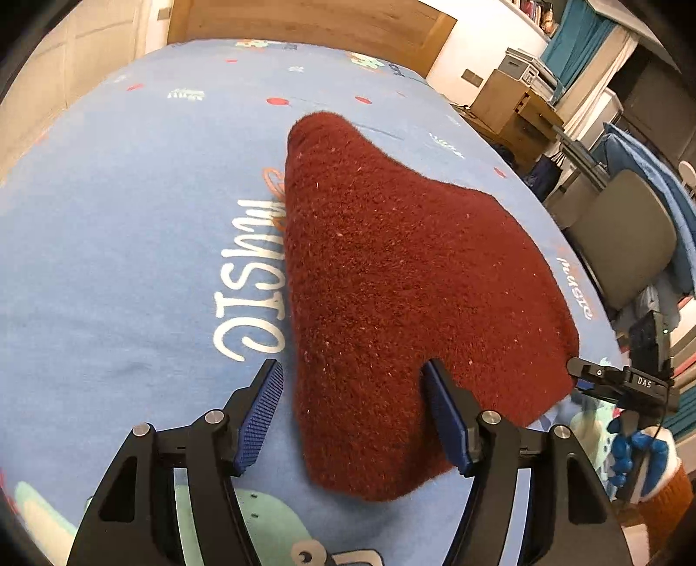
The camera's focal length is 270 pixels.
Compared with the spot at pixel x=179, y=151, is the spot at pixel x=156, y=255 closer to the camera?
Yep
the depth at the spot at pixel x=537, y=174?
Approx. 134.9cm
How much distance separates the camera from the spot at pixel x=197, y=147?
Approx. 32.0cm
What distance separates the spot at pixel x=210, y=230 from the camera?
Approx. 24.9cm
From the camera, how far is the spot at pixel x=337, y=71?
Approx. 76.7cm
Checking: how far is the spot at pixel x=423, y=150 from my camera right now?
Approx. 53.5cm
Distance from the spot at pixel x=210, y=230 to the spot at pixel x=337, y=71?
Approx. 94.7cm
